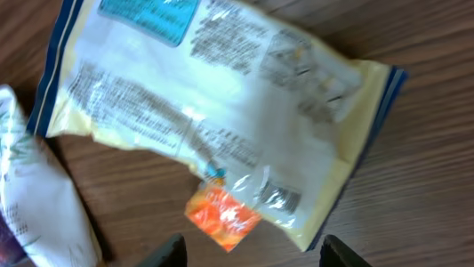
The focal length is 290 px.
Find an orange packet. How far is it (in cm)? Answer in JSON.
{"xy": [215, 212], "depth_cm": 22.9}
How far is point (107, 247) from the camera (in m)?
0.32
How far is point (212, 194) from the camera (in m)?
0.22
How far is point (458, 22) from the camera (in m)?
0.17
